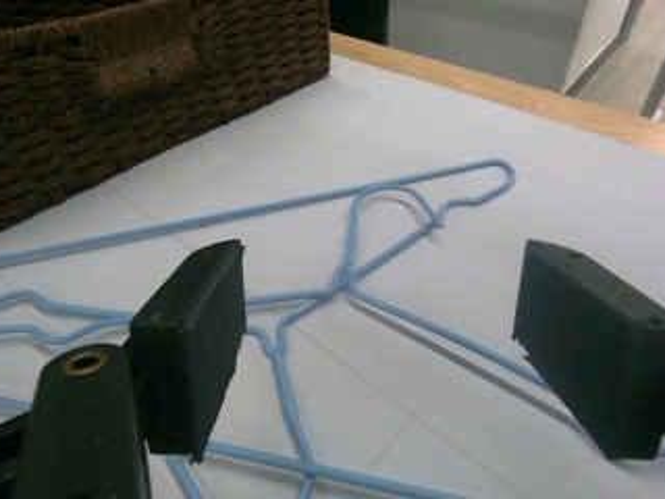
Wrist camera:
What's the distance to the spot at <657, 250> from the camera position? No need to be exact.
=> 27 cm, roughly.
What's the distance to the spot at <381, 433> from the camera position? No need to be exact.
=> 20 cm, roughly.
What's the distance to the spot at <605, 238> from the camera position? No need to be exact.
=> 28 cm, roughly.
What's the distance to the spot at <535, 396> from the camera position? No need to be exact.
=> 21 cm, roughly.
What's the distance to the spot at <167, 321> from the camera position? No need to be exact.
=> 7 cm, roughly.
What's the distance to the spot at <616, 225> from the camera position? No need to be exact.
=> 29 cm, roughly.
